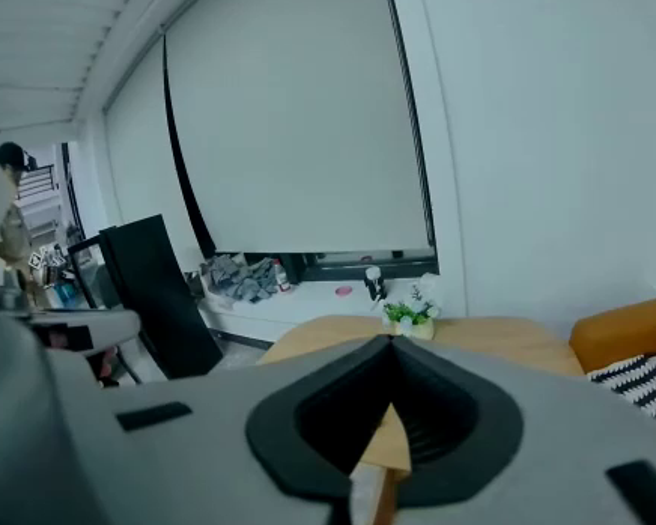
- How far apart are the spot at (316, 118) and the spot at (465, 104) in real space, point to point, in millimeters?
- About 666 mm, straight-line.
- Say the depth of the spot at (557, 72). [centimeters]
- Estimated at 30.8 cm.
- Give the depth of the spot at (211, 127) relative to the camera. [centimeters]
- Estimated at 135.8 cm.
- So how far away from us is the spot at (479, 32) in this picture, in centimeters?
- Depth: 38.1 cm.
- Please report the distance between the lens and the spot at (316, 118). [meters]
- About 0.933 m from the camera.
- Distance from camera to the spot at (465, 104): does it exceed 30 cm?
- yes
